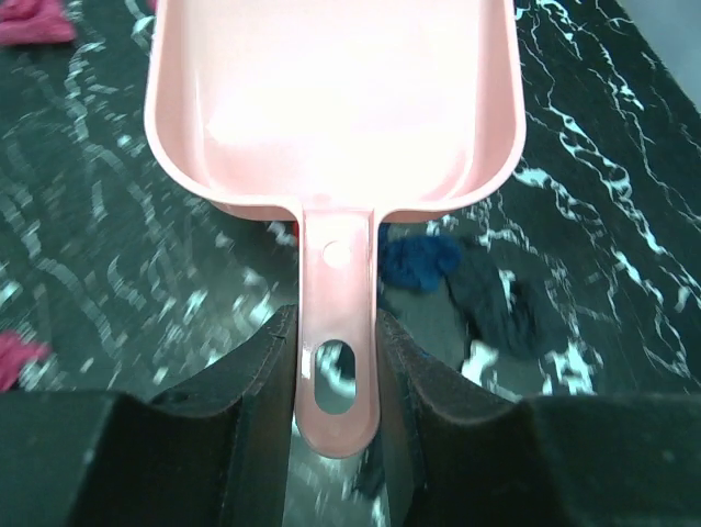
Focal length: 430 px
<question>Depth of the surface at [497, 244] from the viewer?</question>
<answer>Approximately 34.2 cm.</answer>
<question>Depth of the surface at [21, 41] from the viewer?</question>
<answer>Approximately 30.8 cm.</answer>
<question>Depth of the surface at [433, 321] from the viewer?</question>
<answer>Approximately 32.4 cm.</answer>
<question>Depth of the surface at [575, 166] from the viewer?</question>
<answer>Approximately 36.4 cm.</answer>
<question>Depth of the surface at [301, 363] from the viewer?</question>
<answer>Approximately 13.4 cm.</answer>
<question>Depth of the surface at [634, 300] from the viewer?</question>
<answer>Approximately 35.2 cm.</answer>
